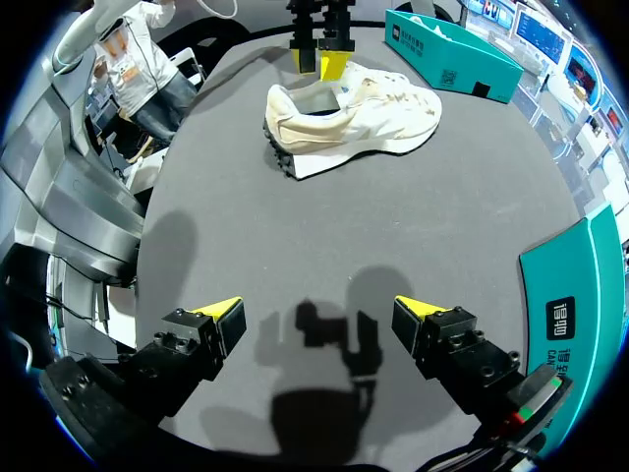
Who is nearer to the camera, pixel (295, 112) or pixel (246, 92)?
Answer: pixel (295, 112)
Depth ordering question: pixel (483, 138) in front of pixel (413, 297) relative to the camera? (yes/no)
Answer: no
So is pixel (401, 242) further from the camera than 15 cm, would you say? (yes/no)
Answer: yes
Looking at this photo, what's the depth of pixel (225, 156) (cm)? Leave out the unit.
Answer: 31.7
I'm checking: pixel (428, 194) further than 20 cm from the camera? (yes/no)
Answer: yes
Q: distance between pixel (225, 156) and pixel (295, 112) (cm)? Leave out the unit.
Answer: 17.7
Estimate the real-world distance between pixel (401, 242) and pixel (428, 194). In cm, please. Leave out the unit.
Answer: 8.2
